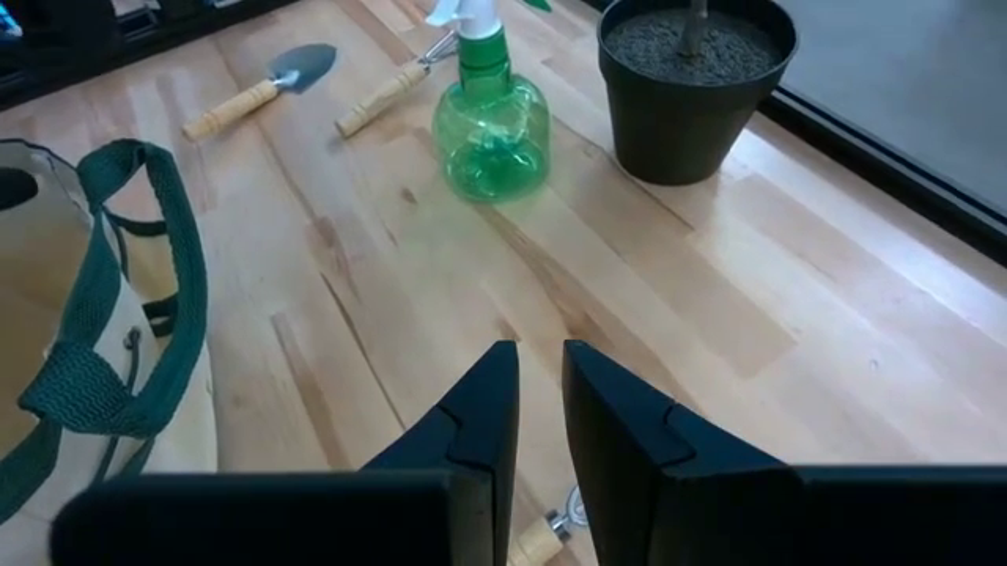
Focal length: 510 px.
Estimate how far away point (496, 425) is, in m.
0.07
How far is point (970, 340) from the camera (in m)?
0.29
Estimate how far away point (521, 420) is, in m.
0.29
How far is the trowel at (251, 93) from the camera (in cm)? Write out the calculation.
Actual size ≈ 16.8 cm
Opposite edges: (182, 128), (336, 51)
Size in pixels = √((336 − 182)² + (128 − 51)²) = 172 px
Distance from the camera = focal length × actual size ÷ size in pixels = 510 × 16.8 ÷ 172 = 49.8 cm
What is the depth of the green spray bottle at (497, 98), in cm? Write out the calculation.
Actual size ≈ 7.2 cm
Opposite edges: (440, 101), (543, 97)
Size in pixels = √((543 − 440)² + (101 − 97)²) = 103 px
Distance from the camera = focal length × actual size ÷ size in pixels = 510 × 7.2 ÷ 103 = 35.7 cm
